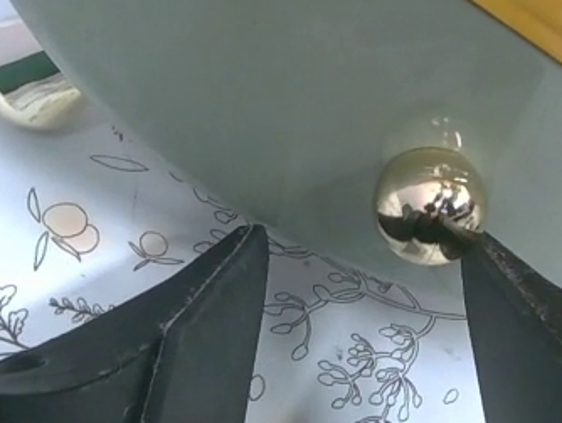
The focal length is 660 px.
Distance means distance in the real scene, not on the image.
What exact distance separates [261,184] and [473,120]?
47 millimetres

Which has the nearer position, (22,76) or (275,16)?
(275,16)

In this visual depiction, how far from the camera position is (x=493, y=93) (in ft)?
0.385

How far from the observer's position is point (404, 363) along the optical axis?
0.184 meters

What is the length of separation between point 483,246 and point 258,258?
0.155ft

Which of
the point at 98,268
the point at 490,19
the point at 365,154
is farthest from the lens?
the point at 98,268

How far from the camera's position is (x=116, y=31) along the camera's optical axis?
0.120m

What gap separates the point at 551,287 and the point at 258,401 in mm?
79

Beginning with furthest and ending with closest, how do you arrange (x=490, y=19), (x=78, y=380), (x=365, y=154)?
(x=365, y=154) → (x=490, y=19) → (x=78, y=380)

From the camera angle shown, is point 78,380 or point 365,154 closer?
point 78,380

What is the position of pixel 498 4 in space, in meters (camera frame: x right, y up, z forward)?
(0.036, 0.034, 0.103)

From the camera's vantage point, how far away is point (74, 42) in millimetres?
124

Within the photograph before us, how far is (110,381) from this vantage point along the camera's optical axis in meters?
0.070

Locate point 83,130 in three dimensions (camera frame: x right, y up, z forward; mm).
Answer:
(-48, 20, 170)

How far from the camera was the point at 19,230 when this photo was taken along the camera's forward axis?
149 millimetres

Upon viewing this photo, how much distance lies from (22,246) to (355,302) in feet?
0.284

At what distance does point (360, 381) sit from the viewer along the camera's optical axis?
174 millimetres

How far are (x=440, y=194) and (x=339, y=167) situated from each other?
23mm

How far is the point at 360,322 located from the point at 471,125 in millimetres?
78

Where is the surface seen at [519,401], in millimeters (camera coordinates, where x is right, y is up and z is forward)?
(34, -27, 92)

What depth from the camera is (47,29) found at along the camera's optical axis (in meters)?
0.123

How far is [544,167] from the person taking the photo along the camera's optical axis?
0.129 metres
